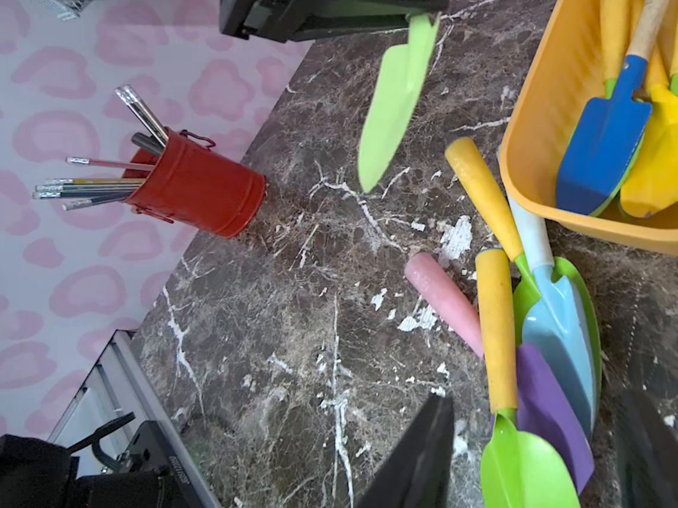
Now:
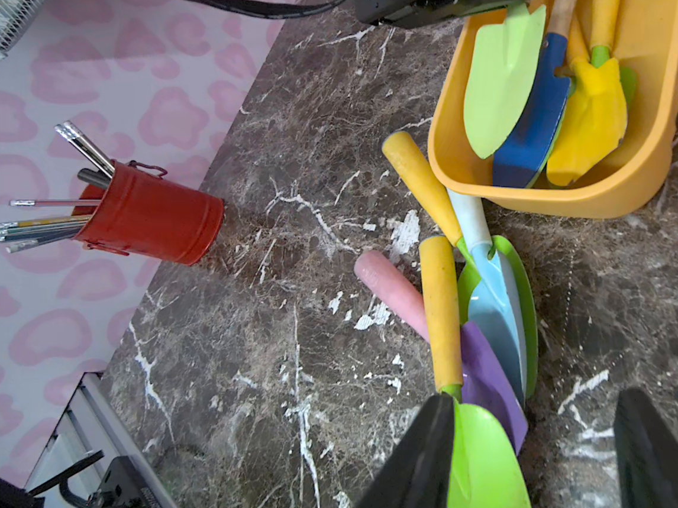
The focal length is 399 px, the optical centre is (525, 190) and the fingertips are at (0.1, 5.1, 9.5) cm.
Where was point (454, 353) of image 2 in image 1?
[510, 375]
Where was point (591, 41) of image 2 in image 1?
[672, 67]
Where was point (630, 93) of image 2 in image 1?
out of view
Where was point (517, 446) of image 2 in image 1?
[579, 485]
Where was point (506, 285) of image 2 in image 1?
[572, 313]
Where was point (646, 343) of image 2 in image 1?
out of view
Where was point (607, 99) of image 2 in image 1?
out of view
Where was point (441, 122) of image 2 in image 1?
[515, 133]
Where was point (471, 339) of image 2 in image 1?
[528, 362]
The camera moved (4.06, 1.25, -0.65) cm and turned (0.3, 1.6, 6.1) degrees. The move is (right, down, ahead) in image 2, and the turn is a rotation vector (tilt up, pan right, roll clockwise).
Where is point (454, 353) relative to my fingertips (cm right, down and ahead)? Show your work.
Match in image 1: (510, 375)
Lens distortion: small
Without the rotation = (510, 375) rotated by (-0.3, -1.6, -6.1) degrees = (519, 379)
Parallax in x = 519 - 454 = 65 px
Pixels from centre = 519 - 525 = -6 px
Depth = (focal length * move right - pixels from centre * move ahead) / parallax = (399 * 4.06 - (-6) * (-0.65)) / 65 = (1619.94 - 3.9) / 65 = 1616.04 / 65 = 24.9 cm
Right of the camera ~ -4.5 cm
Down from the camera ~ 9.5 cm
Offset = (right, down, depth) - fingertips = (-4.5, 9.5, 24.9) - (0.1, 5.1, 9.5) = (-4.6, 4.4, 15.4) cm
If I closed now, would that point be between the fingertips? no
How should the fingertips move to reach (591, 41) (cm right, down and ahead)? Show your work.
Match in image 1: (672, 67)
Lens distortion: small
Without the rotation = (672, 67) rotated by (-0.3, -1.6, -6.1) degrees = (646, 56)
Parallax in x = 646 - 591 = 55 px
Pixels from centre = 646 - 525 = 121 px
Depth = (focal length * move right - pixels from centre * move ahead) / parallax = (399 * 4.06 - 121 * (-0.65)) / 55 = (1619.94 - (-78.65)) / 55 = 1698.59 / 55 = 30.9 cm
Right of the camera ~ 5.1 cm
Down from the camera ~ -10.8 cm
Offset = (right, down, depth) - fingertips = (5.1, -10.8, 30.9) - (0.1, 5.1, 9.5) = (5.0, -15.9, 21.4) cm
If I closed now, would that point be between the fingertips? no
